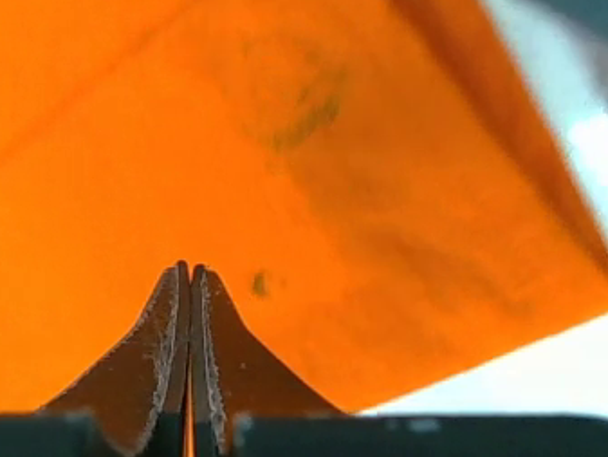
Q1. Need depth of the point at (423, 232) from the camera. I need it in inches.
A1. roughly 7.5 inches

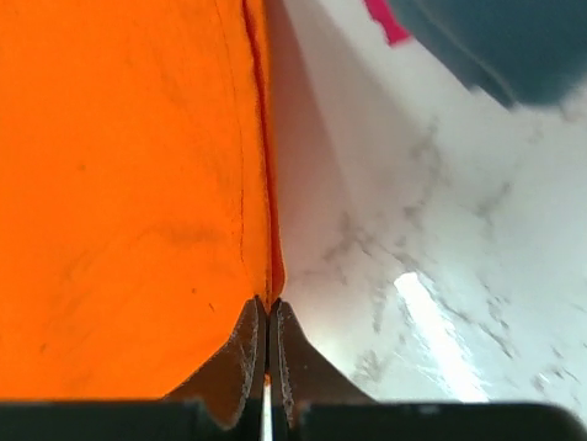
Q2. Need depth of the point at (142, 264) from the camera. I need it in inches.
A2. roughly 10.4 inches

